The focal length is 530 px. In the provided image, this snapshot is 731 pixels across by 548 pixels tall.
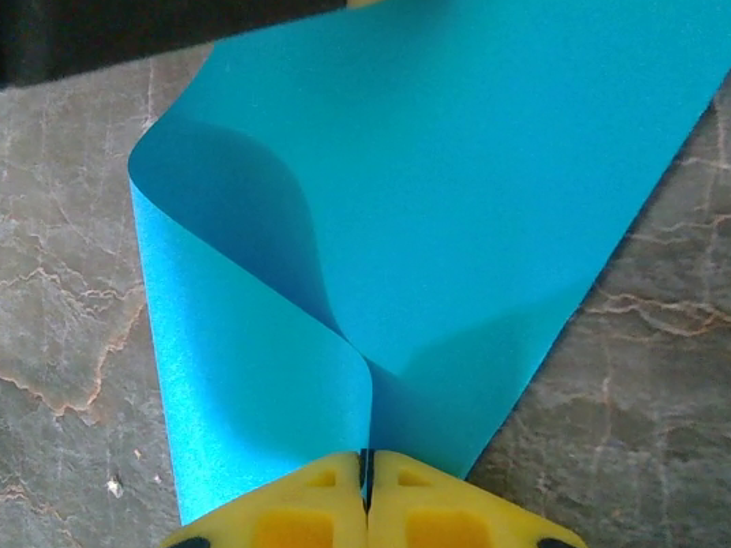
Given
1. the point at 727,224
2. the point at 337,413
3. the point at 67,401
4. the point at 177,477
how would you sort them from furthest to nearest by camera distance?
the point at 67,401, the point at 177,477, the point at 337,413, the point at 727,224

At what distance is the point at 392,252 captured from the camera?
0.305ft

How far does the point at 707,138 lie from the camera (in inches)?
2.77

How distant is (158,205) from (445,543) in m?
0.099

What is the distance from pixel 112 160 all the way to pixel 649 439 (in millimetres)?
138

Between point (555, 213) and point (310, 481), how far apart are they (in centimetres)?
5.4

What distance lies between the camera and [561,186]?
7.9 cm

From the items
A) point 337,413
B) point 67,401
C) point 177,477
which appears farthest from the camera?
point 67,401

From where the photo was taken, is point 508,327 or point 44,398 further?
point 44,398

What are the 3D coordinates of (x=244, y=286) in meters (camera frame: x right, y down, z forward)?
(-0.025, 0.003, 0.112)

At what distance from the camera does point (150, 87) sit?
134mm

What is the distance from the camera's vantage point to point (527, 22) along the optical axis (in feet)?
0.268

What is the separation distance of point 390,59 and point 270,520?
0.078 meters

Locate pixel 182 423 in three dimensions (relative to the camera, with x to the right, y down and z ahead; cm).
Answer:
(-4.2, 3.4, 12.2)

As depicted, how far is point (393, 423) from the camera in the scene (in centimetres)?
9.2

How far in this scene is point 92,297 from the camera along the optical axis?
0.146 metres

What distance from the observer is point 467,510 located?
0.232 feet

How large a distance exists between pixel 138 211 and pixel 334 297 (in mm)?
64

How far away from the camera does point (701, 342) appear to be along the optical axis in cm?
7.0

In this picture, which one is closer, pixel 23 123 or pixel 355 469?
pixel 355 469

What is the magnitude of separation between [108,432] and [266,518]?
0.089 m

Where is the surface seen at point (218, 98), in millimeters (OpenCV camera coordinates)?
(-33, -39, 119)

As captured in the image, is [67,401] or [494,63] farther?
[67,401]
